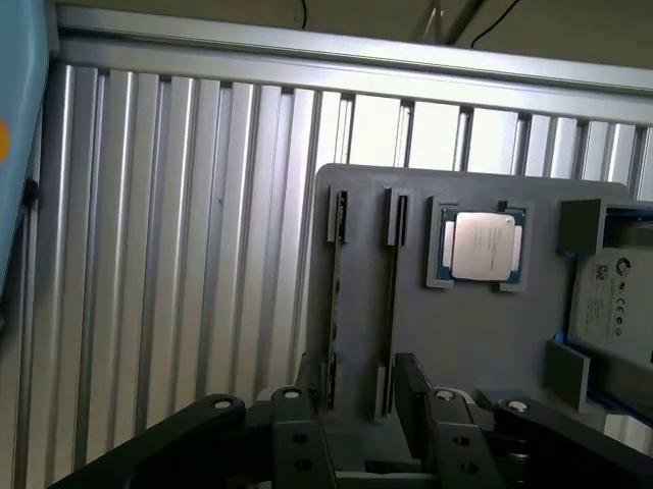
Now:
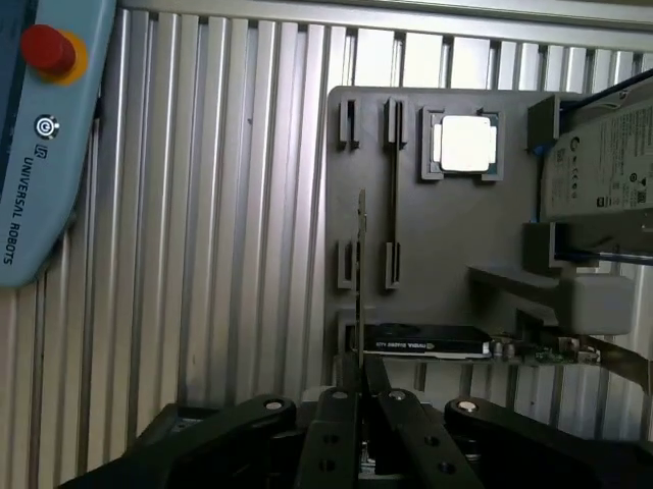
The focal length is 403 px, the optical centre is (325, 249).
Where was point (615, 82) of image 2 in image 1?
out of view
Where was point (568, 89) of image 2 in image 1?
[611, 175]
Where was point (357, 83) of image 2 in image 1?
[353, 159]
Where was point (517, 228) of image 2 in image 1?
[539, 344]
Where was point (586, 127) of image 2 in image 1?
[640, 253]
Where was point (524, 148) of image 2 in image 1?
[554, 249]
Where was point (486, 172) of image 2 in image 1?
[506, 281]
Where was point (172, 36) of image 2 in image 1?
[127, 96]
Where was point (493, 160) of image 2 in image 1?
[516, 267]
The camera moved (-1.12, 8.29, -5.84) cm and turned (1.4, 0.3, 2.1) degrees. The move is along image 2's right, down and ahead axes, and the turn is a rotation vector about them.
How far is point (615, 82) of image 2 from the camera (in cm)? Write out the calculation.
In image 1: out of view, so can't triangulate
Estimated depth ~ 33.2 cm
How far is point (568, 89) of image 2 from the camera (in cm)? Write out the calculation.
In image 1: (611, 175)
Lens distortion: small
Corrected for the turn = (611, 175) rotated by (-1.4, -0.3, -2.1) degrees = (604, 175)
Parallax in y = 175 - 89 = 86 px
Pixels from centre = 175 - 249 = -74 px
Depth = (focal length * move down - pixels from centre * move ahead) / parallax = (403 * 8.29 - (-74) * (-5.84)) / 86 = (3340.87 - 432.16) / 86 = 2908.71 / 86 = 33.8 cm
